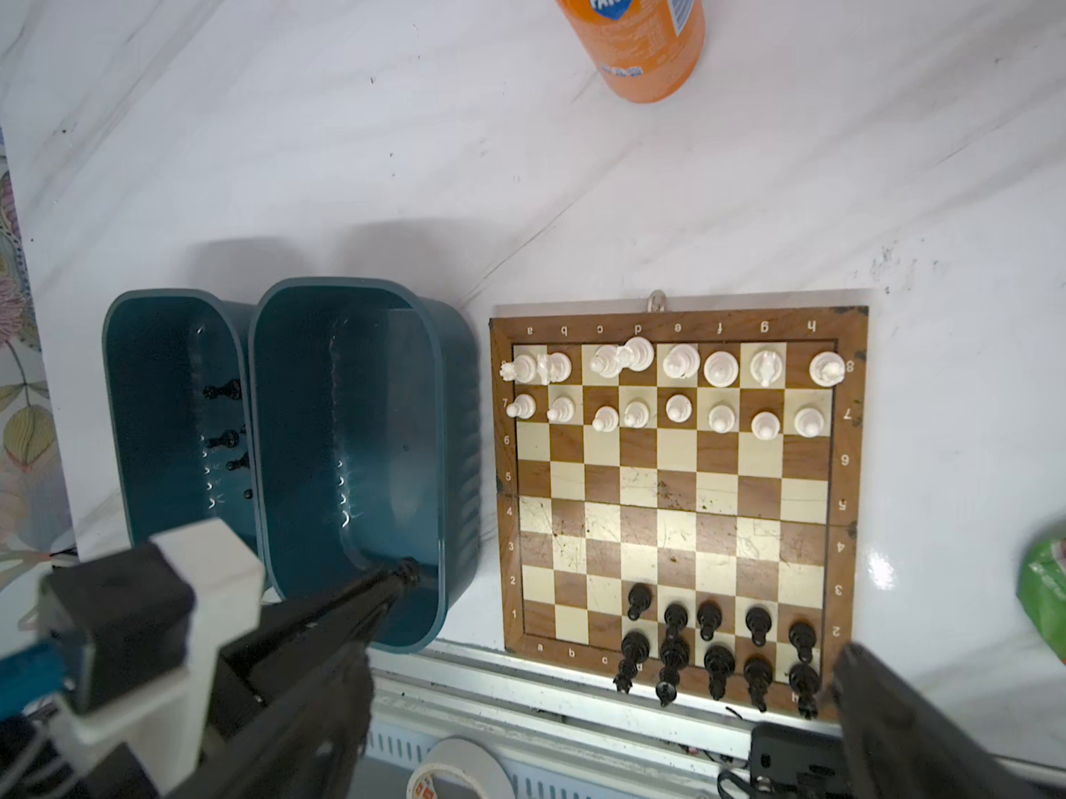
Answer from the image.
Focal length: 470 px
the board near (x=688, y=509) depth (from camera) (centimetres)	30.7
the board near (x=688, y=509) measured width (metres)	0.239
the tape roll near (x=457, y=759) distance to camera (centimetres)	39.4
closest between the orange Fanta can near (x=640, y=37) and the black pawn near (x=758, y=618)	orange Fanta can
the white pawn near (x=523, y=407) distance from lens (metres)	0.328
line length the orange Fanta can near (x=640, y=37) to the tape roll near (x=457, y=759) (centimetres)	49.3
